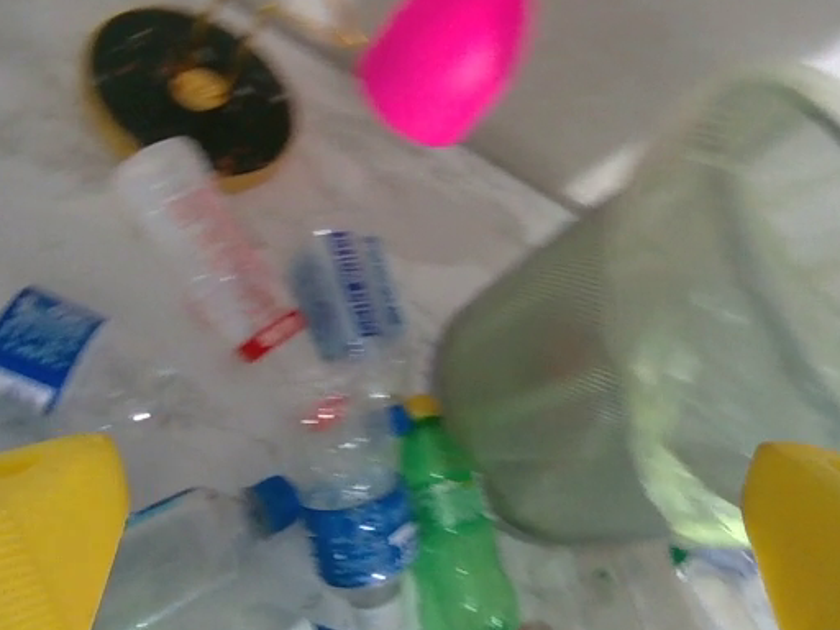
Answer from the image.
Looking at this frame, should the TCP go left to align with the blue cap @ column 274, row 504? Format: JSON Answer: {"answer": true}
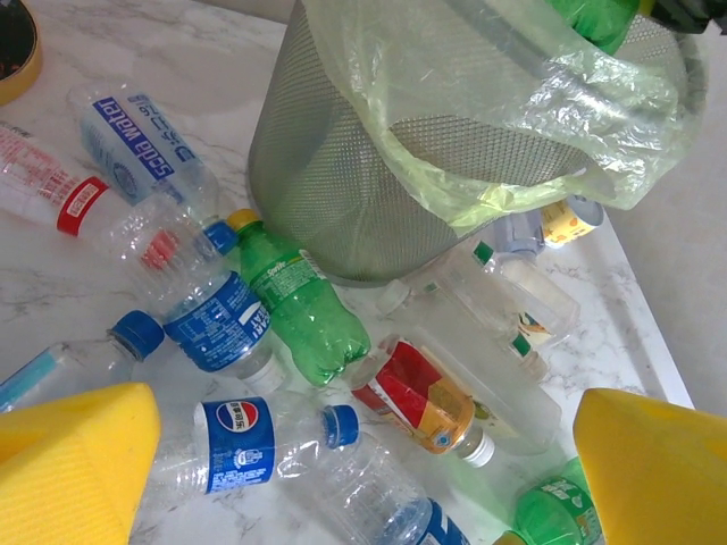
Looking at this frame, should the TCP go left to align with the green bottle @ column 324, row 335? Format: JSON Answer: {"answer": true}
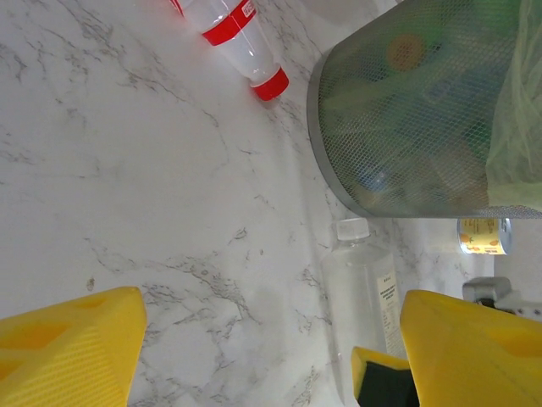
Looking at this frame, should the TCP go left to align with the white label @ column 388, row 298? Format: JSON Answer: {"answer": false}
